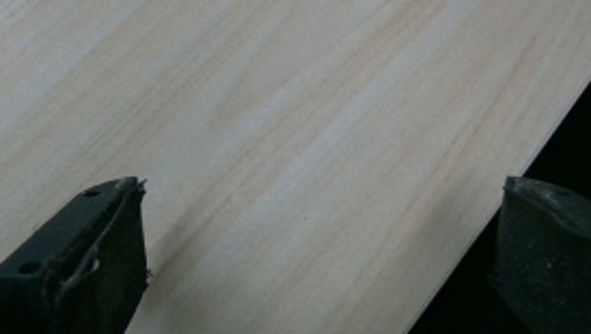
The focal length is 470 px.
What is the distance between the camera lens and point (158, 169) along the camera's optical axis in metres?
0.115

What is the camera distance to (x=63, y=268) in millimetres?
63

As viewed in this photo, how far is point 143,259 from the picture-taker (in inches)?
3.60

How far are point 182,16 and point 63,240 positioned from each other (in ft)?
0.274

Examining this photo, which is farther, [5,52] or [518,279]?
[5,52]

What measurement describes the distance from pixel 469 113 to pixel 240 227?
0.209 feet

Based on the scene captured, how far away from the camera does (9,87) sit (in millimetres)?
124

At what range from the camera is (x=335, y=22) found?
0.129 meters

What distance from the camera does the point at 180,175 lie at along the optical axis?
0.375ft

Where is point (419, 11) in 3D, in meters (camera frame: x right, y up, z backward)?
(0.034, 0.043, -0.130)

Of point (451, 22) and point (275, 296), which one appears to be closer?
point (275, 296)

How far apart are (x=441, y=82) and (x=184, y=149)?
0.068m

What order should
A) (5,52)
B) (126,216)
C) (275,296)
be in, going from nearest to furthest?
(126,216) → (275,296) → (5,52)

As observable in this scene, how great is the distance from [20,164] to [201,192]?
0.156ft

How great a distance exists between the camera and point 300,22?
13.0 cm

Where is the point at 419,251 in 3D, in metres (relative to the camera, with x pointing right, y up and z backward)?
(0.028, -0.019, -0.107)

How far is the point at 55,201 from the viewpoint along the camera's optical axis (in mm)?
112

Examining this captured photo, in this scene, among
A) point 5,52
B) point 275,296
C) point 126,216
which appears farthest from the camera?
point 5,52

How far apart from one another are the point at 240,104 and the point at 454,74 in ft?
0.184

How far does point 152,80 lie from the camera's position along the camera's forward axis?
0.124 metres

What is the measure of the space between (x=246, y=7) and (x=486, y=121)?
0.234ft

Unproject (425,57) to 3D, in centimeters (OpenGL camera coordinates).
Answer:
(3.5, 2.9, -12.5)

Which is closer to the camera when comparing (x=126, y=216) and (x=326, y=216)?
(x=126, y=216)
